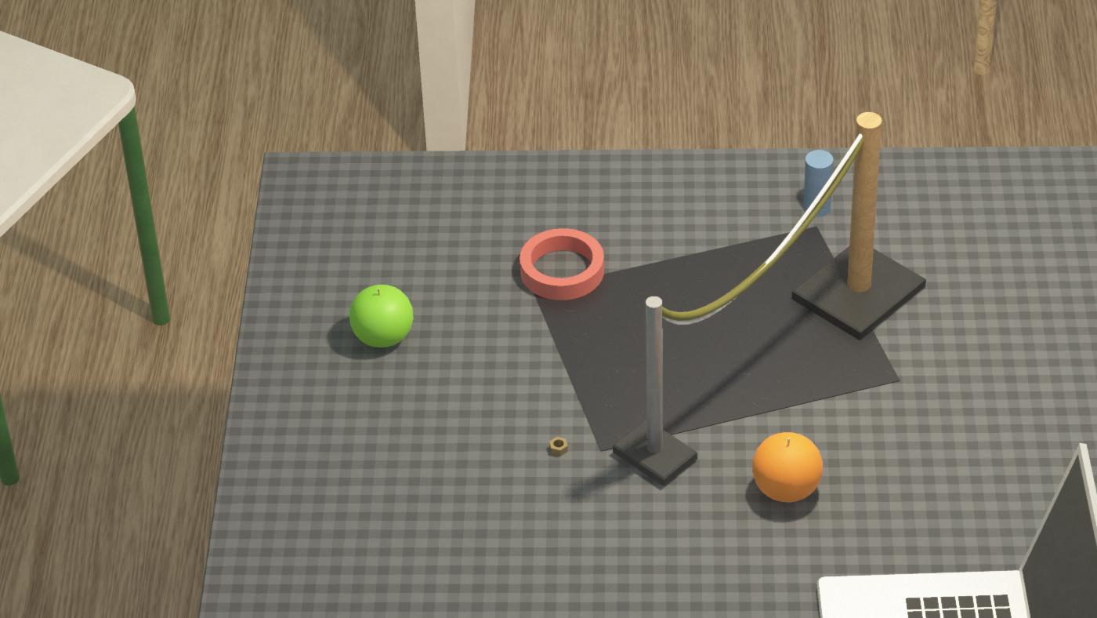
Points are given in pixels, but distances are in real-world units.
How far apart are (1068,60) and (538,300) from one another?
166.5 cm

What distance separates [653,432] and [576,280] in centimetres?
29.4

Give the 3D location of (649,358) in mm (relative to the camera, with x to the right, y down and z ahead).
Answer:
(112, 55, 3218)

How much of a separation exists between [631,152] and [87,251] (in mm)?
1227

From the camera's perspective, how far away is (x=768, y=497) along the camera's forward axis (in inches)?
129.53

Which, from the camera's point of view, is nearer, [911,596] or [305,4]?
[911,596]

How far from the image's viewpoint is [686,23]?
4.98m

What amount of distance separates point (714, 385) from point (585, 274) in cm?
22.6

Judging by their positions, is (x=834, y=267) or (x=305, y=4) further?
(x=305, y=4)

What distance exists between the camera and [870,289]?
3.51 metres

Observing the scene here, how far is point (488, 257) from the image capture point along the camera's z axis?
359.0 centimetres

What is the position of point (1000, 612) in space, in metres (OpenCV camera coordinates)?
(0.488, 0.328, 3.142)

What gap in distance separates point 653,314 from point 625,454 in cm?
22.6

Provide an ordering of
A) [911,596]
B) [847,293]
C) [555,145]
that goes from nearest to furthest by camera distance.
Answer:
[911,596] → [847,293] → [555,145]

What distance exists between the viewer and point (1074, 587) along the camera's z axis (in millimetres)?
3003

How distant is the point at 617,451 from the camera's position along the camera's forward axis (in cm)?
333.5

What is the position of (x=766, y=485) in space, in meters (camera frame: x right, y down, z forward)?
(0.244, 0.197, 3.249)

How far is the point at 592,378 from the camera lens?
11.261 ft

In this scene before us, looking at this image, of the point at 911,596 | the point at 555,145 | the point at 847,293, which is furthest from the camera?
the point at 555,145

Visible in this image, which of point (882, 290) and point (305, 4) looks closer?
point (882, 290)

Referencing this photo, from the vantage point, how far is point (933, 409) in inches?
133.11

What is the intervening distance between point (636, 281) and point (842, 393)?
308 mm

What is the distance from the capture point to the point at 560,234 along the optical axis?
3579mm
